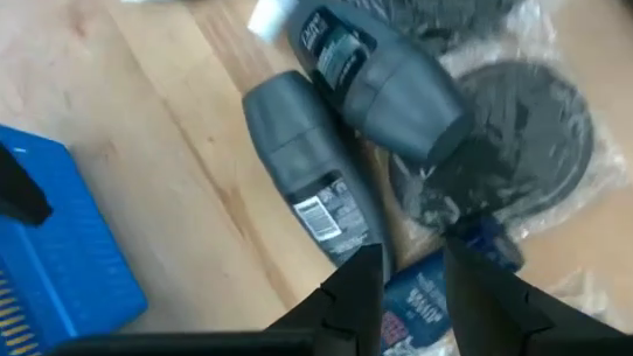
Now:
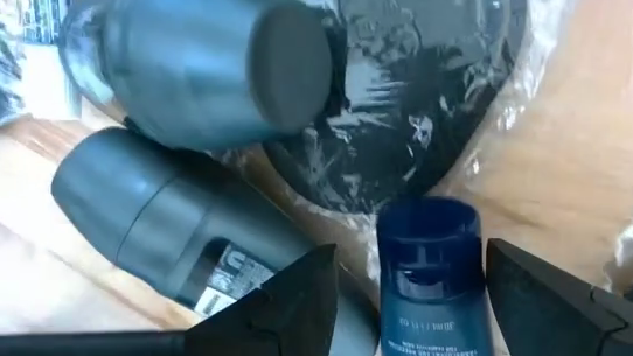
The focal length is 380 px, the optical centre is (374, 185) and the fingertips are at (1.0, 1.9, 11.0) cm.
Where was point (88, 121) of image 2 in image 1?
[270, 49]
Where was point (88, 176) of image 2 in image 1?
[276, 99]
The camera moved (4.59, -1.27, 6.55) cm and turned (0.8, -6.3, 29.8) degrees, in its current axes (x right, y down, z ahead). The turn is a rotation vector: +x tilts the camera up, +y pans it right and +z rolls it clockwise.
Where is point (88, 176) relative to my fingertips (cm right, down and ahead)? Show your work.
Match in image 1: (276, 99)
Lens distortion: small
With the camera's turn undone = (276, 99) rotated by (-0.8, 6.3, -29.8) degrees = (291, 154)
Shift in x = 291 - 88 = 203 px
Pixels from centre = 291 - 374 = -83 px
Depth = (focal length * move right - pixels from centre * move ahead) / shift = (380 * 4.59 - (-83) * 6.55) / 203 = (1744.2 - (-543.65)) / 203 = 2287.85 / 203 = 11.3 cm
Right of the camera ~ -8.7 cm
Down from the camera ~ -0.3 cm
From the fingertips = (right, down, depth) - fingertips = (-8.7, -0.3, 11.3) - (1.0, 1.9, 11.0) = (-9.7, -2.2, 0.3) cm
Between the fingers? no
